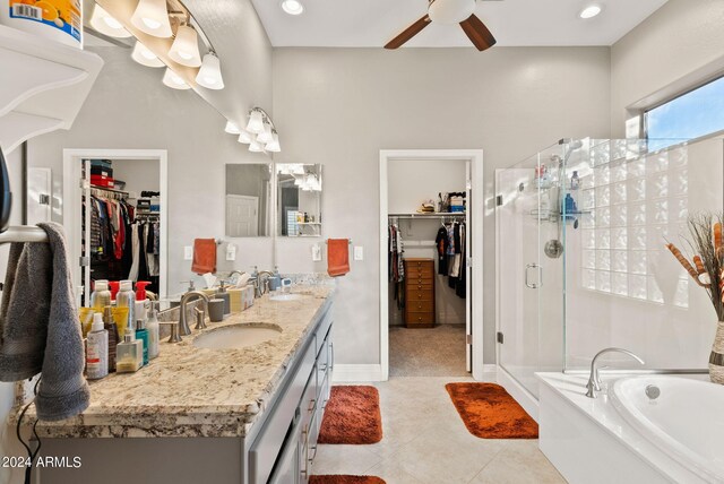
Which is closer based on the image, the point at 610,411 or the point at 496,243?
the point at 610,411

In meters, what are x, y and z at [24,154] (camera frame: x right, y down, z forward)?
(-0.88, -0.23, 0.91)

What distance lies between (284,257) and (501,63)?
2.67 meters

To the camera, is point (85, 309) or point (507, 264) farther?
point (507, 264)

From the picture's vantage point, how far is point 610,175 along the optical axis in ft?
8.36

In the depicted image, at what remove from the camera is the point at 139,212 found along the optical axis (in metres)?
1.34

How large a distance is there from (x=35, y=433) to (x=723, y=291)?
2.89 metres

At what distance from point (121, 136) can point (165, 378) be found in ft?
2.76

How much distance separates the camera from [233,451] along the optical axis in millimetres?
850

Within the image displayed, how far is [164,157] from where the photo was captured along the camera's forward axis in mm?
1451

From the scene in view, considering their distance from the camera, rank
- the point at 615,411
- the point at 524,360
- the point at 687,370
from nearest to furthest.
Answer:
1. the point at 615,411
2. the point at 687,370
3. the point at 524,360

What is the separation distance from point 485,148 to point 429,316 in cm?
262

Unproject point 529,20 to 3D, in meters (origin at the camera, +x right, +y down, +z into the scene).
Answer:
(1.36, -1.79, 2.83)

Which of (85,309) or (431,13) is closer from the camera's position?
(85,309)

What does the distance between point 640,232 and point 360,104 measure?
242cm

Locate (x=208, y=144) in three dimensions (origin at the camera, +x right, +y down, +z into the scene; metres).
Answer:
(-0.87, -0.55, 1.97)

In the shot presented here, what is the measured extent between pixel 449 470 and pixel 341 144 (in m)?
2.60

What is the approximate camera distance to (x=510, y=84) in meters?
3.21

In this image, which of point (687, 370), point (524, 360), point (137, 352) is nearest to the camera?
point (137, 352)

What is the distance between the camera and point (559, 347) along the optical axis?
95.4 inches

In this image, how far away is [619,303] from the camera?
2.53m

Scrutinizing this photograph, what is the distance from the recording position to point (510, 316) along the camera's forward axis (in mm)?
3031

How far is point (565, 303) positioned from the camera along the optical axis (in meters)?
2.41
